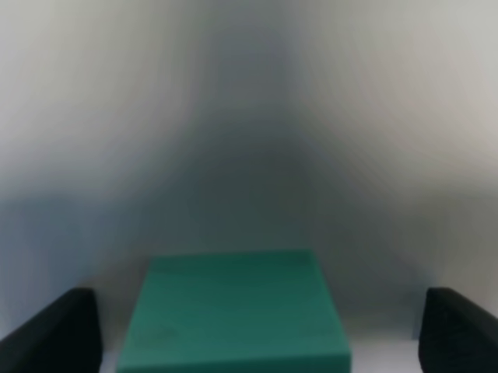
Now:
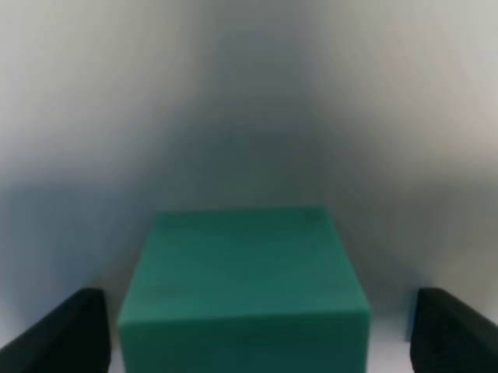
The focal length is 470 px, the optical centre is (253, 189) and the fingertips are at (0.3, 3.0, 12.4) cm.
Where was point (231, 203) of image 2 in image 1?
[223, 244]
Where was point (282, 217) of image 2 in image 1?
[272, 257]
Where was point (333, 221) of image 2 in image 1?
[320, 262]
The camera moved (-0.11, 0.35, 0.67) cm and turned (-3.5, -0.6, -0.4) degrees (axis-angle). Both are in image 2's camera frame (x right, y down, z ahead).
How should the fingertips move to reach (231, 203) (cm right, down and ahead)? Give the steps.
In image 1: (223, 244)
Lens distortion: small, but the parallax is too slight for a reliable depth
Depth by eye ≈ 11.2 cm
Right of the camera = (x - centre x) × depth / focal length = (231 - 253) × 11.2 / 470 = -0.5 cm
Down from the camera = (y - centre y) × depth / focal length = (203 - 189) × 11.2 / 470 = 0.3 cm
From the fingertips = (right, down, depth) - fingertips = (-0.5, 0.3, 11.2) - (0.3, 3.0, 12.4) = (-0.8, -2.7, -1.2) cm
Would the fingertips close on that exact spot? no
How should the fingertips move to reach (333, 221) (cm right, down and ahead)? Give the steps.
In image 1: (320, 262)
Lens distortion: small
Without the rotation = (320, 262) rotated by (3.5, 0.6, 0.4) degrees = (324, 233)
Parallax in y = 233 - 221 = 12 px
Pixels from centre = 233 - 189 = 44 px
Depth = (focal length × move down - pixels from centre × move ahead) / parallax = (470 × 0.35 - 44 × 0.67) / 12 = (164.5 - 29.48) / 12 = 135.02 / 12 = 11.3 cm
Right of the camera = (x - centre x) × depth / focal length = (333 - 253) × 11.3 / 470 = 1.9 cm
Down from the camera = (y - centre y) × depth / focal length = (221 - 189) × 11.3 / 470 = 0.8 cm
From the fingertips = (right, down, depth) - fingertips = (1.9, 0.8, 11.3) - (0.3, 3.0, 12.4) = (1.6, -2.2, -1.1) cm
Would the fingertips close on that exact spot? no
